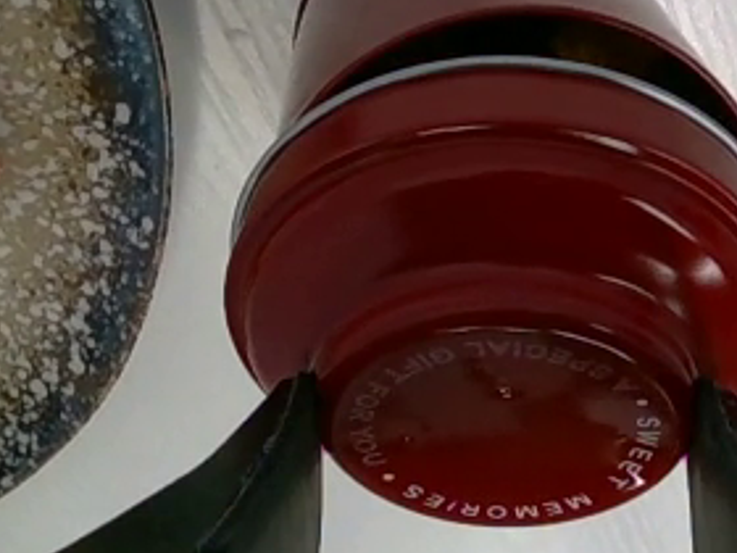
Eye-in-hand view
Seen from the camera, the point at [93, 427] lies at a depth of 30.4 cm.
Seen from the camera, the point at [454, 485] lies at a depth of 15.2 cm.
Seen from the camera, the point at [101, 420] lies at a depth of 30.3 cm.
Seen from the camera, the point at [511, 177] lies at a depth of 12.4 cm.
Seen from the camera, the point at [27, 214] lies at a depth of 26.1 cm.
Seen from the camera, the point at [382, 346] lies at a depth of 13.2 cm.
